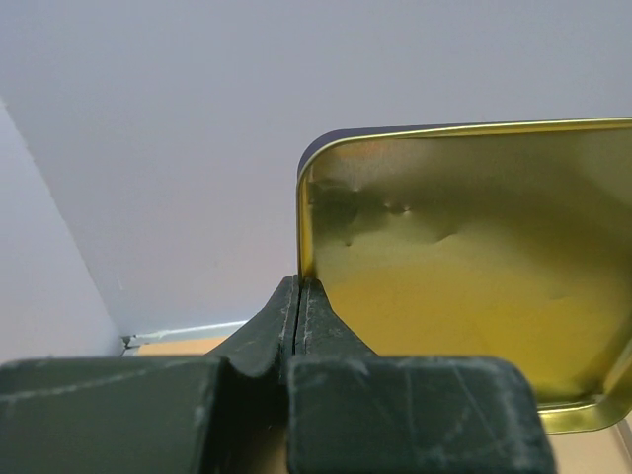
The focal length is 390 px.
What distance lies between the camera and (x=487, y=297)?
0.16m

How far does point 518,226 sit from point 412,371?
0.13m

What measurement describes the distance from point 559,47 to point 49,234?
2.488ft

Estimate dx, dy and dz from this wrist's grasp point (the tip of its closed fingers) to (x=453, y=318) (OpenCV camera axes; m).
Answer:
(0.063, 0.016, 0.013)

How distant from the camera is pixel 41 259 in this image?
1.760 feet

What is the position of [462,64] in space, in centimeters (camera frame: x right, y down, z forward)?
(19.3, -23.8, 51.4)

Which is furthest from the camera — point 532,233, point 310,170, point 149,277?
point 149,277

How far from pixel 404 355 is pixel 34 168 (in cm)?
59.8

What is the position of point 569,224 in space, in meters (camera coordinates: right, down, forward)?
(0.093, -0.007, 0.142)

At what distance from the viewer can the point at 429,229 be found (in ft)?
0.45

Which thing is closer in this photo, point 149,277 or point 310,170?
point 310,170

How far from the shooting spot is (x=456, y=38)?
49.7 cm

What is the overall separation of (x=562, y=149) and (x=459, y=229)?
0.04 meters

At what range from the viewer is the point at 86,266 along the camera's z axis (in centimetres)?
64.1

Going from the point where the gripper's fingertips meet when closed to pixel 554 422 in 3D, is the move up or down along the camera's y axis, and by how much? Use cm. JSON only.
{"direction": "down", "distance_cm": 7.9}

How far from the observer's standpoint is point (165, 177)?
0.57 metres

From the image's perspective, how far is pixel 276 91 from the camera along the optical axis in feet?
1.70

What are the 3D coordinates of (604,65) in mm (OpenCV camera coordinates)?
(393, -243, 525)

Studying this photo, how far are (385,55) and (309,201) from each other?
456 mm

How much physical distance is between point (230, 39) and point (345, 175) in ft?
1.48

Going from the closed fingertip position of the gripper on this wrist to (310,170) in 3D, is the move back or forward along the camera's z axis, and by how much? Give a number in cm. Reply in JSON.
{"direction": "back", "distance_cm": 3.6}

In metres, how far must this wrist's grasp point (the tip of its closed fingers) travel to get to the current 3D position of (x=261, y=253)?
0.51

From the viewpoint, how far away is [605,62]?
523mm

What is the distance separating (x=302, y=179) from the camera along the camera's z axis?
11.4cm

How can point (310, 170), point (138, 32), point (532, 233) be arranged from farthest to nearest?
point (138, 32)
point (532, 233)
point (310, 170)

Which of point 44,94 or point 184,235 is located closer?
point 44,94
